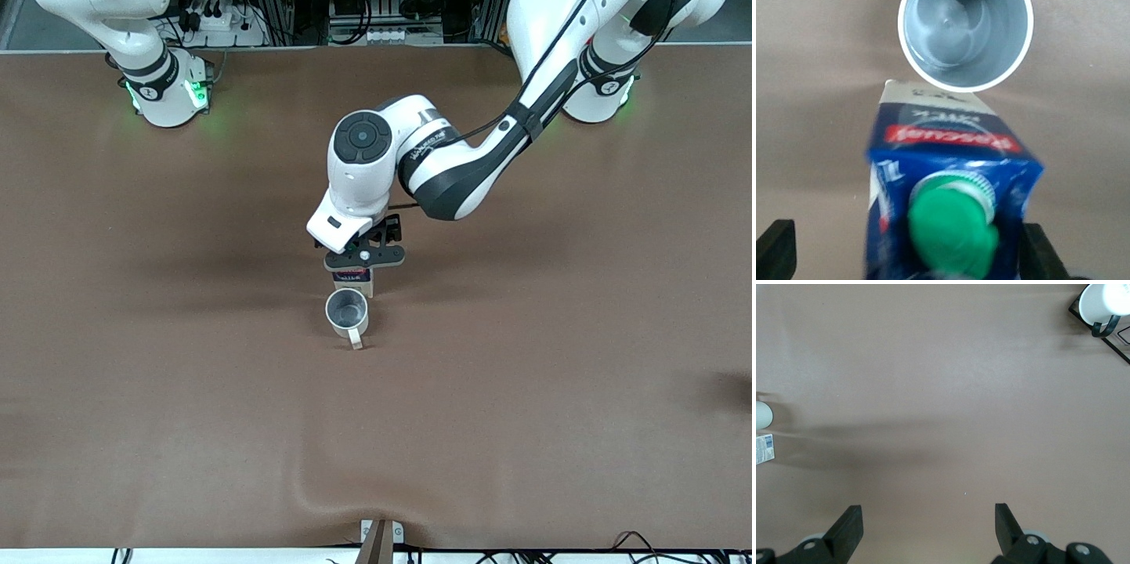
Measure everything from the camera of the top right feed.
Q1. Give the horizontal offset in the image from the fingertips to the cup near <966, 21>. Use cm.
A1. Right: 3.8 cm

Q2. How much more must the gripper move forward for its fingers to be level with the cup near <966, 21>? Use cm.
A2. 16.4 cm

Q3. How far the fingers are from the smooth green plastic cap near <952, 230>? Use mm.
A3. 36 mm

